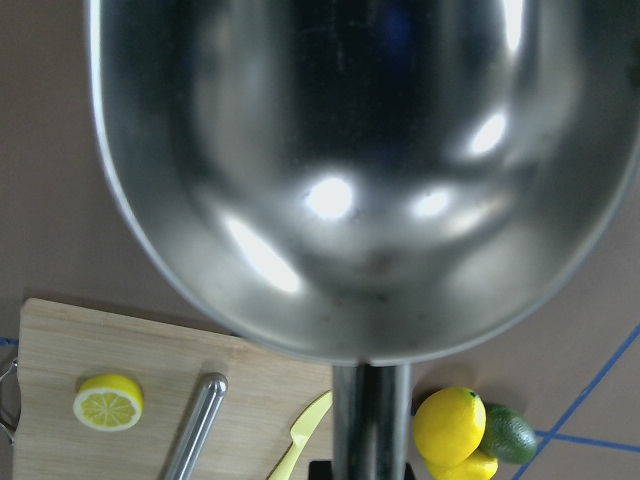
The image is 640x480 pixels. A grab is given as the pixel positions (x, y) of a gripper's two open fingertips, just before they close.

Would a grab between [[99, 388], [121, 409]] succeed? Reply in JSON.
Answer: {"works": false, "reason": "too_narrow"}

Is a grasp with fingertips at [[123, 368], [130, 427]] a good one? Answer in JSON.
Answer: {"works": true}

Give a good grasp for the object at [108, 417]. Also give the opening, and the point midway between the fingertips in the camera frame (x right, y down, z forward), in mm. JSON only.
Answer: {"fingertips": [[66, 387], [155, 409]], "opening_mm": 81, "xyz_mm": [-195, 150, 430]}

